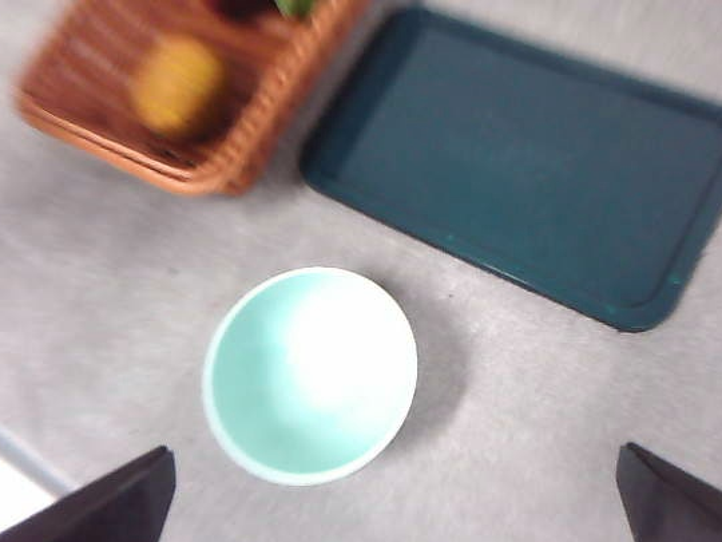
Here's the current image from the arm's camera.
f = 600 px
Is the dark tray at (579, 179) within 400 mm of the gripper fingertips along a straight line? Yes.
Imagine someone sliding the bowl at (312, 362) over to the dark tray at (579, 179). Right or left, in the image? Right.
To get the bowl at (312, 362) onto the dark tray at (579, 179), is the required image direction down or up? Up.
